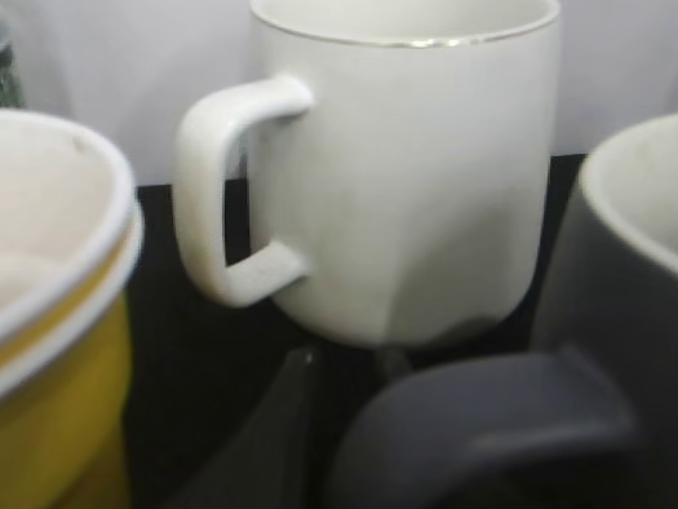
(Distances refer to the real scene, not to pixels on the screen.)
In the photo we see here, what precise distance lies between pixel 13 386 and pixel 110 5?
7.52 inches

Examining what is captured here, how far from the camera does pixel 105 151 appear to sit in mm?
92

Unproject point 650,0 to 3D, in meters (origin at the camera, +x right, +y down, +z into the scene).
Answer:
(0.125, -0.102, 0.256)

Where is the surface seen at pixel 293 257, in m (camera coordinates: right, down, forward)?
(-0.012, 0.001, 0.168)

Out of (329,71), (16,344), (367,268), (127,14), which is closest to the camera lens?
(16,344)

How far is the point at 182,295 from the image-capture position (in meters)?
0.196

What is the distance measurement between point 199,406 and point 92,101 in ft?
0.444

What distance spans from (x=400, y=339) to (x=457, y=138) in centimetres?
5.7

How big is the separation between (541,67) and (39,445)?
0.136 metres

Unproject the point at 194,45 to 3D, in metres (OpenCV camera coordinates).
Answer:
(-0.054, -0.077, 0.232)

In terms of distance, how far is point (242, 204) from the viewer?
0.772 ft

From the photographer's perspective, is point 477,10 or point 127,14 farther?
point 127,14

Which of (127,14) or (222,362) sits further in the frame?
(127,14)

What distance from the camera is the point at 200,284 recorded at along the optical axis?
15.0 cm

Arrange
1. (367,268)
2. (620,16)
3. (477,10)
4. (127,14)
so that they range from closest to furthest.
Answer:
(367,268), (477,10), (127,14), (620,16)

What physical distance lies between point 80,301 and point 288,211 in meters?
0.098

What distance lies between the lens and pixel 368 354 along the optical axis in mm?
177

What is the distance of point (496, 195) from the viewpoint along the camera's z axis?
16.2 cm

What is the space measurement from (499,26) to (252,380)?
0.123 meters

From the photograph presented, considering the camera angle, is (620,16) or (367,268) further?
(620,16)

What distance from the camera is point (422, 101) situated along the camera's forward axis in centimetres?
14.3

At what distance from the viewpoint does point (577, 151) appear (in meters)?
0.285

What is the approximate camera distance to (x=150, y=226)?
22.9 centimetres
